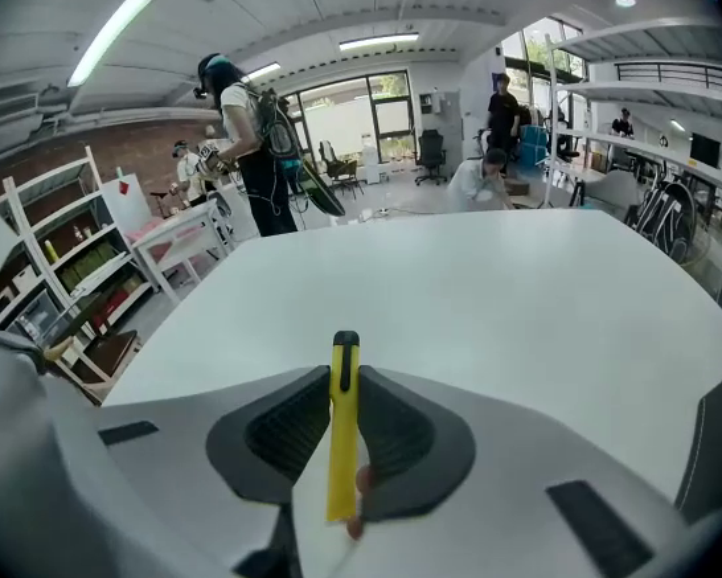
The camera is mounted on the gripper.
How much distance separates the camera from the surface at (427, 173)? I need it in m.
3.74 m

How far apart, point to point, are the surface at (300, 311) and the surface at (241, 206)? I need it in m.
4.39 m

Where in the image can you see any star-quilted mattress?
I can't spot any star-quilted mattress.

What is the distance between the white table located at (491, 298) and the surface at (524, 199), measured point to point? I need it in m.
3.58 m

